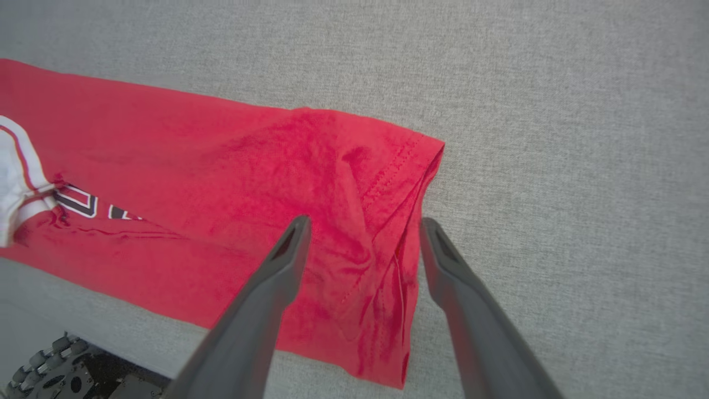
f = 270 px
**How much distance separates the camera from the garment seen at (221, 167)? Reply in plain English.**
About 17.7 cm from the camera.

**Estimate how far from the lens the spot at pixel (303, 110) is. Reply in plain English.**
Roughly 16.6 cm from the viewpoint.

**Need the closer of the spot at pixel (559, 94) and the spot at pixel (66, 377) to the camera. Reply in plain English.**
The spot at pixel (559, 94) sits closer.

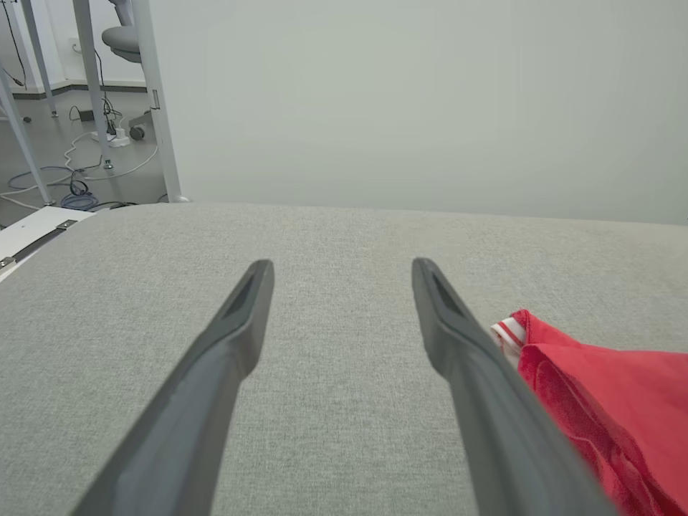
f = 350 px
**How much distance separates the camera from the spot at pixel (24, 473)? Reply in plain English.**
About 18.9 cm from the camera.

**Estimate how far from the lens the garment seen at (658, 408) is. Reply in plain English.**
Roughly 21.5 cm from the viewpoint.

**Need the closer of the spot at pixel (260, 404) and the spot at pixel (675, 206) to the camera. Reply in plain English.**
The spot at pixel (260, 404) sits closer.

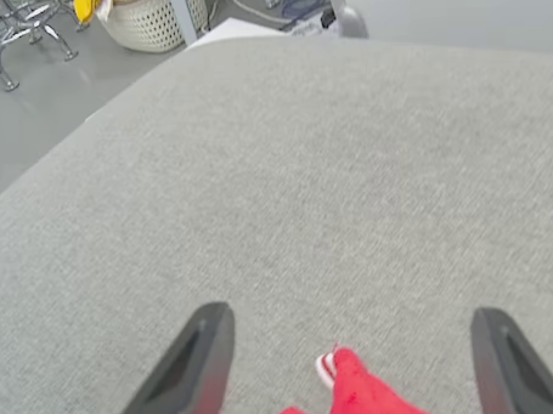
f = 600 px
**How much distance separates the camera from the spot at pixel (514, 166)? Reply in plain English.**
About 31.9 cm from the camera.

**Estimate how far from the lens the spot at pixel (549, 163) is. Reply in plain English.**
Roughly 31.1 cm from the viewpoint.

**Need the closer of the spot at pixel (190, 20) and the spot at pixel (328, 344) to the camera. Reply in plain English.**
The spot at pixel (328, 344) sits closer.

